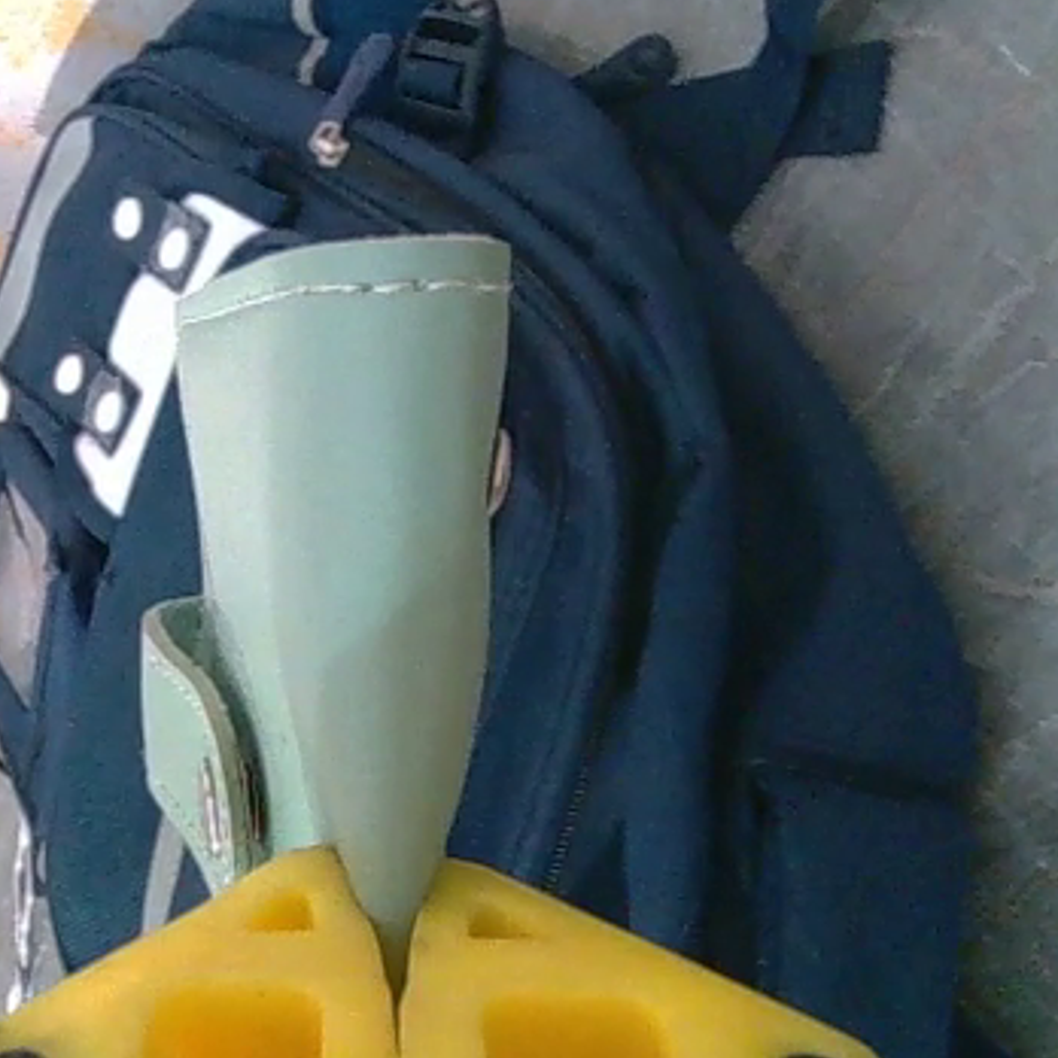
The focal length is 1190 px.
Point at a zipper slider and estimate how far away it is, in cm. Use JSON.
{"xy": [375, 53], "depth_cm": 34.5}
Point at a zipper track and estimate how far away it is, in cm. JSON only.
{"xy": [199, 114], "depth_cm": 41.8}
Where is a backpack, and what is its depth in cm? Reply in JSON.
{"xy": [725, 752], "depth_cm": 22.4}
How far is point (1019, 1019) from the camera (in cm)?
22.7
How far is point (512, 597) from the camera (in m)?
0.240
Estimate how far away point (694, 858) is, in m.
0.219
